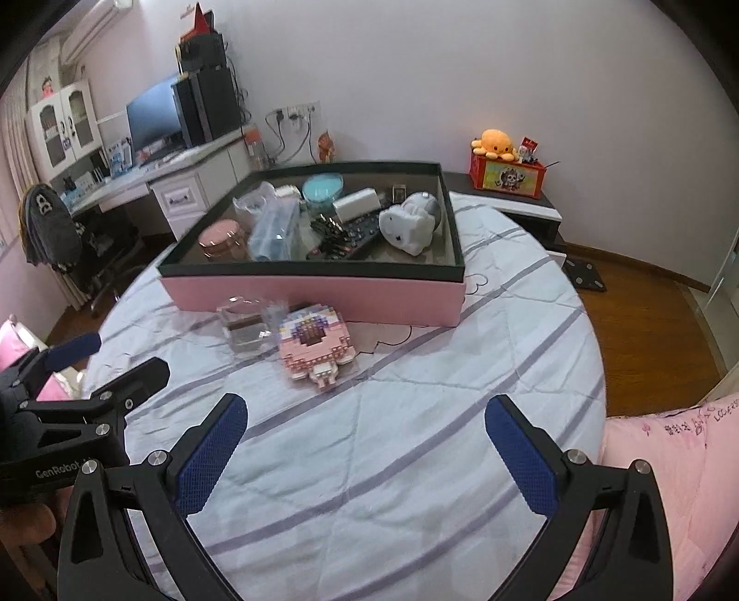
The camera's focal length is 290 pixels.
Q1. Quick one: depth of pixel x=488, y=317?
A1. 22.3 centimeters

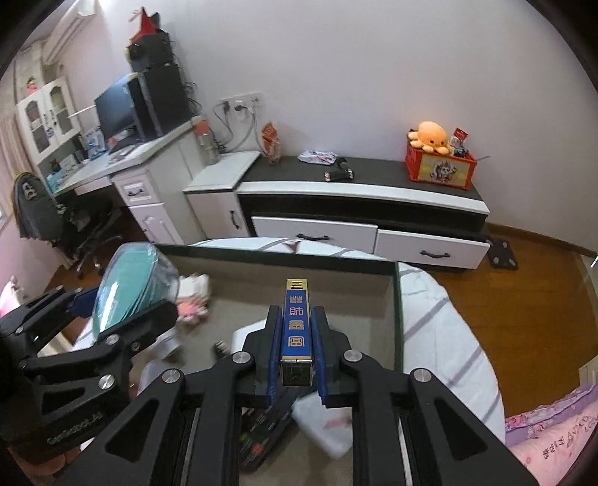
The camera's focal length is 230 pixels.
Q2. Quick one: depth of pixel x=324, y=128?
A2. 104.6 centimeters

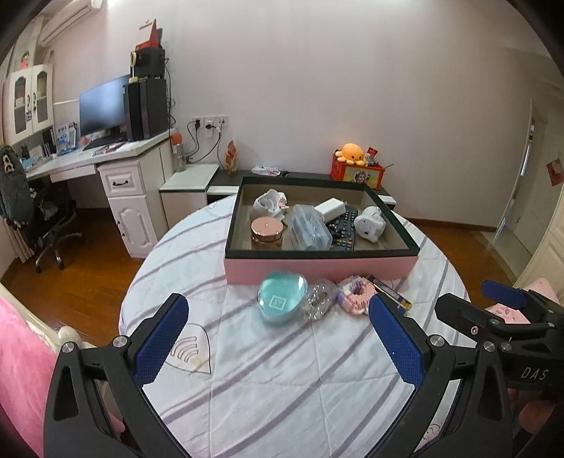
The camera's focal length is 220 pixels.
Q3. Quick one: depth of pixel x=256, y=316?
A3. 24.4 centimeters

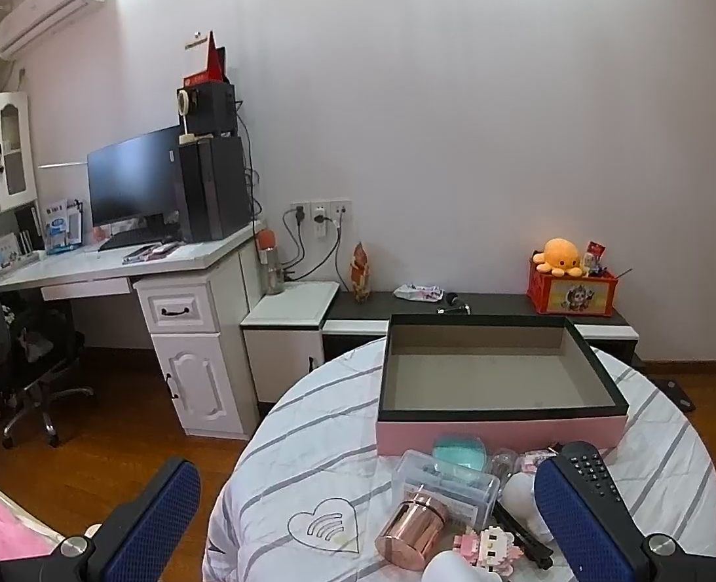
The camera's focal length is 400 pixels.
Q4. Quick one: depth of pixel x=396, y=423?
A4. 39.0 centimeters

